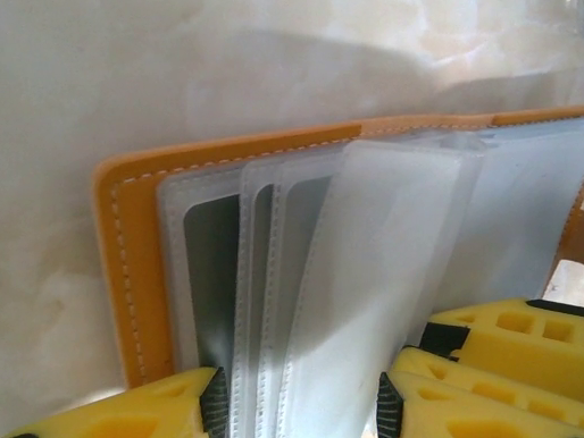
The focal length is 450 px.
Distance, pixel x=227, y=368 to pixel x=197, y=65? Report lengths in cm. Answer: 6.0 centimeters
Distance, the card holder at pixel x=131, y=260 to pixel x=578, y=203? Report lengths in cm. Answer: 15.0 centimeters
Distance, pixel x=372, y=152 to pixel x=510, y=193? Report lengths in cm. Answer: 6.2 centimeters
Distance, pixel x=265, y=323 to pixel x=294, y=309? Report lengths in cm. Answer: 0.7 centimeters
